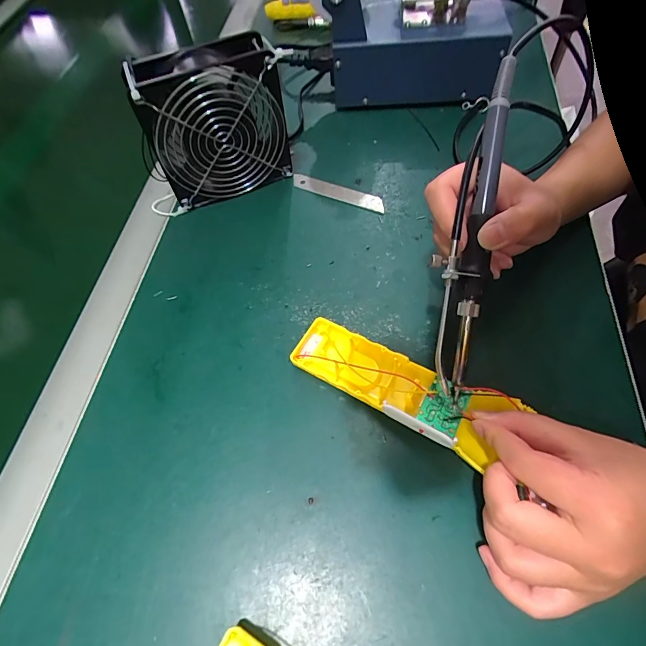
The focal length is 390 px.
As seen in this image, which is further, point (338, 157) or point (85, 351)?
point (338, 157)

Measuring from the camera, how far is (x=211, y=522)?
0.835 feet

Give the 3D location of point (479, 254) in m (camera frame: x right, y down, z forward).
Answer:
(0.096, -0.042, 0.237)

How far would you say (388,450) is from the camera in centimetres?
26.9

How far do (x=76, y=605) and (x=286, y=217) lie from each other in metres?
0.334

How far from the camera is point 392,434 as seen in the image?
0.274 meters

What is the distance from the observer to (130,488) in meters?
0.268

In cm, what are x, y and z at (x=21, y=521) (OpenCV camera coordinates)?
(-20.3, 13.3, 26.0)

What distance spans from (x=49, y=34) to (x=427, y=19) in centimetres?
115.0

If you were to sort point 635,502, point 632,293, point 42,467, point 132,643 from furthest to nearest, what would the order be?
point 632,293 > point 42,467 > point 132,643 > point 635,502

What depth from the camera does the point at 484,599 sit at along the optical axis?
225mm

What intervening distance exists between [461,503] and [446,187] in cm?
20.0

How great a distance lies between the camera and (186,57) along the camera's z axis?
0.304 m

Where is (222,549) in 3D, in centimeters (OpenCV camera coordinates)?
(-6.4, 14.4, 24.6)

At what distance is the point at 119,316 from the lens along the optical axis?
1.112 feet

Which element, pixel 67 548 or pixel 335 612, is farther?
pixel 67 548

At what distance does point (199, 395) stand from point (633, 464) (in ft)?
0.895

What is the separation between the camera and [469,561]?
9.20 inches

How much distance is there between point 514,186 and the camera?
0.831 ft

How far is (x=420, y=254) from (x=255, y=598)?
0.283m

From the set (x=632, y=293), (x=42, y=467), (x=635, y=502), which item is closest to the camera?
(x=635, y=502)

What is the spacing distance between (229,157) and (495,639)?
0.403 meters
